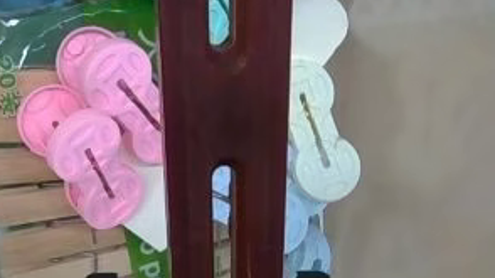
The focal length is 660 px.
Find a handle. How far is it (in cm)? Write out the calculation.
Pixel: (224, 80)
Edge pixels: (164, 131), (287, 131)
Size in the image = 287 - 164 = 123 px
True size: about 2.1 cm
Distance from the camera = focal length * true size / size in the image = 660 * 2.1 / 123 = 11.3 cm
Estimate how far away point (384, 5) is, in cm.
25.6
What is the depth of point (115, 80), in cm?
21.0
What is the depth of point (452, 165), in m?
0.291
